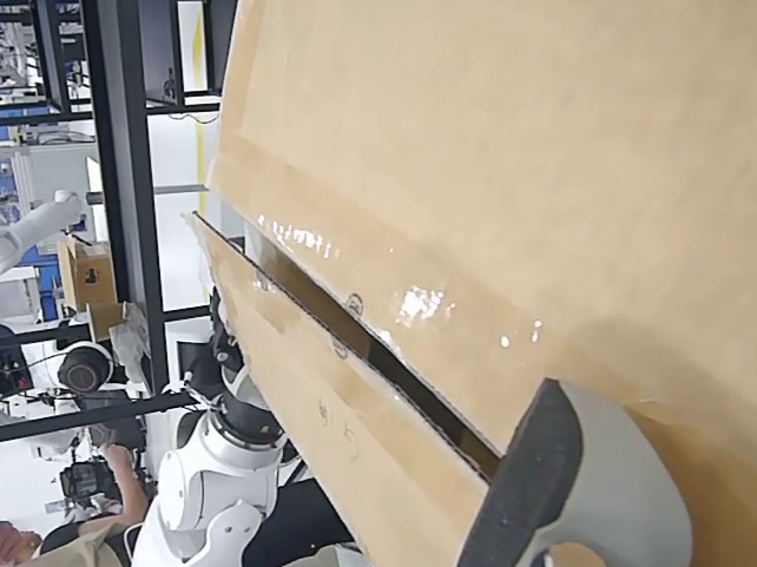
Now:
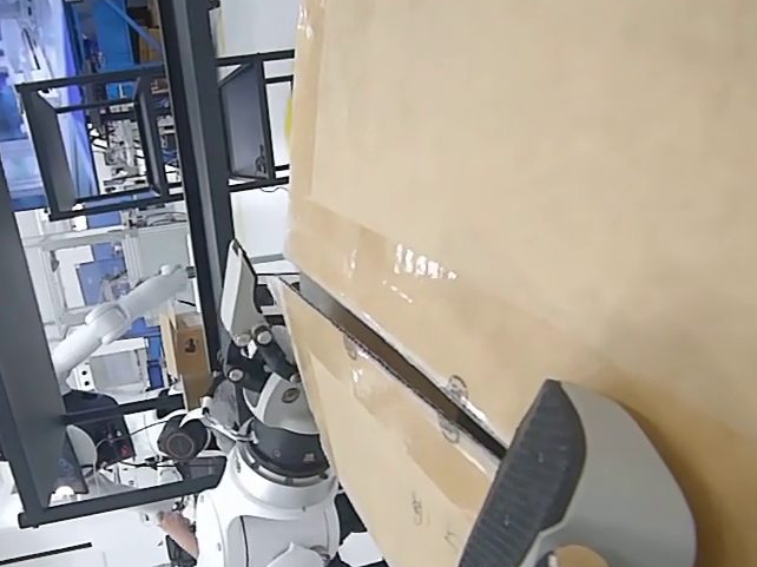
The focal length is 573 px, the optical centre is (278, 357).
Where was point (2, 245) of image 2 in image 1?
out of view
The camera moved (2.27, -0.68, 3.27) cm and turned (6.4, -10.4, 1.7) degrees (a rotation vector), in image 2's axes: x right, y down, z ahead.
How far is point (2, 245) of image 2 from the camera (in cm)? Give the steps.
In image 1: out of view, so can't triangulate
Estimated depth ≈ 83.2 cm
